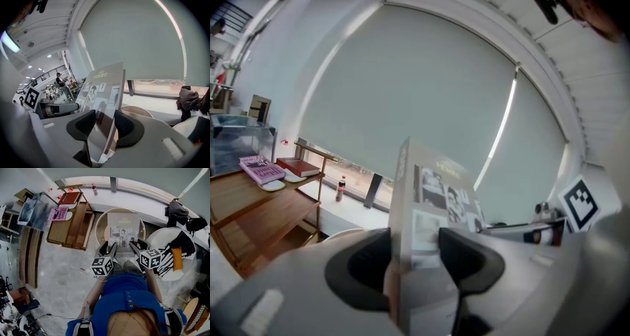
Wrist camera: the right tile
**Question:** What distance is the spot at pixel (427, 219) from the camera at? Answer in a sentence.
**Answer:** It's about 10.3 centimeters away.

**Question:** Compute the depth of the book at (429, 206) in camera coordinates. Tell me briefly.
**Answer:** Maybe 11.0 centimeters.

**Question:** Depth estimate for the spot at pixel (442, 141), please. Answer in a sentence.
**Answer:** The spot at pixel (442, 141) sits about 86.8 centimeters away.

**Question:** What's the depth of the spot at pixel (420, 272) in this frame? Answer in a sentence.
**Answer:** The depth is 7.3 centimeters.

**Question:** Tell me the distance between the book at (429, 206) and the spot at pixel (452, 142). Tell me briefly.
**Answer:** Roughly 84.8 centimeters in a straight line.

